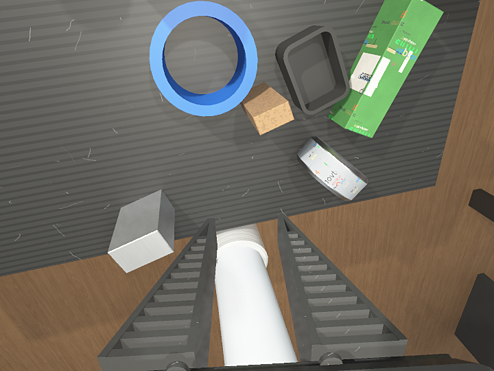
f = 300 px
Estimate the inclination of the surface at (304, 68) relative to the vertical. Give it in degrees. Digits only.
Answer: 90
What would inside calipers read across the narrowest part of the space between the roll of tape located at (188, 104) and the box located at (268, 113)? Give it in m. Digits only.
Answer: 0.005
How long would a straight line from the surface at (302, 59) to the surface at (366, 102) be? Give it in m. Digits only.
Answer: 0.083
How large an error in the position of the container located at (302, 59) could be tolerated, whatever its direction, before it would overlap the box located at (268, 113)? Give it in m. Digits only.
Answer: 0.022
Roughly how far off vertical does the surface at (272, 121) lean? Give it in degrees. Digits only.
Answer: 90
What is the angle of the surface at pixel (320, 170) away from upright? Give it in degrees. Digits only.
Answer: 44
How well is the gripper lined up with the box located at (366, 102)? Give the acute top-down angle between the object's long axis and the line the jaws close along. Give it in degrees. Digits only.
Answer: 66
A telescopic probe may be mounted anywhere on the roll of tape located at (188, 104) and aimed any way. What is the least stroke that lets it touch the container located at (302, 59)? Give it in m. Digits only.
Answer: 0.031
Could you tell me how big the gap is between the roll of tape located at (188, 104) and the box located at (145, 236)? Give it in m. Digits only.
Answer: 0.115
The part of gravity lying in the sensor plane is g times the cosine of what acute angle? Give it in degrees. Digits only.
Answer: 59
